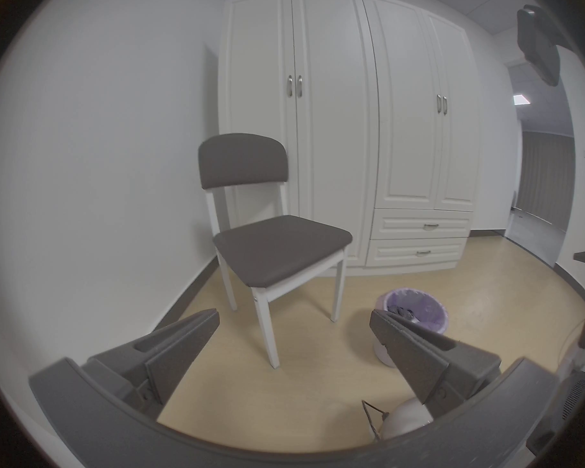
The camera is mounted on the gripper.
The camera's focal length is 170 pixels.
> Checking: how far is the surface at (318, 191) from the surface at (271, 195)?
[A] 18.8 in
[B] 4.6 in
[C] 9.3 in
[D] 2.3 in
C
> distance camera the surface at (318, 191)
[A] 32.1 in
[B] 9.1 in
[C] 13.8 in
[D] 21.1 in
A
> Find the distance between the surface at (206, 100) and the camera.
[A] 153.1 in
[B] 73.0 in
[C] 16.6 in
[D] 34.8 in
D
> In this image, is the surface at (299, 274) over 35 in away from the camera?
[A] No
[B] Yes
A
